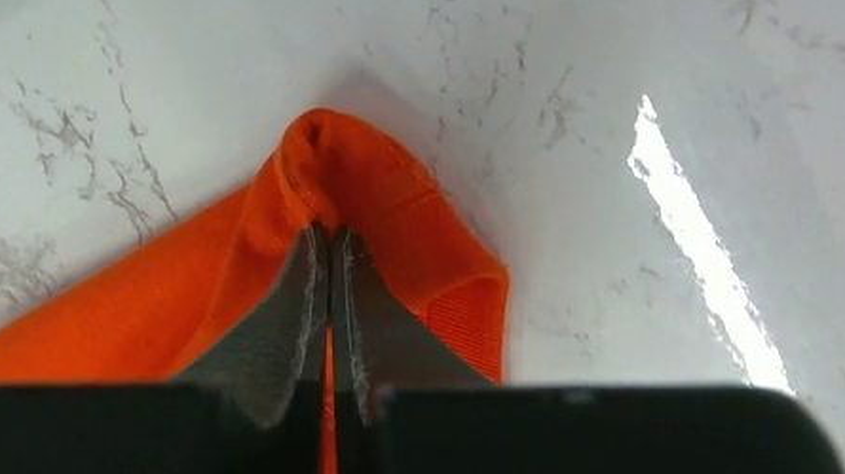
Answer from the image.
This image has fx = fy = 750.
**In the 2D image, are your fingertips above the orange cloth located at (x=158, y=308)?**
Yes.

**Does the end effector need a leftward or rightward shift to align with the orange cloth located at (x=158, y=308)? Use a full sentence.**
Relative to my fingers, the orange cloth located at (x=158, y=308) is on my left.

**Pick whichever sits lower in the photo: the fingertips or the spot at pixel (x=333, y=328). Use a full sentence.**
The spot at pixel (x=333, y=328) is lower in the photo.

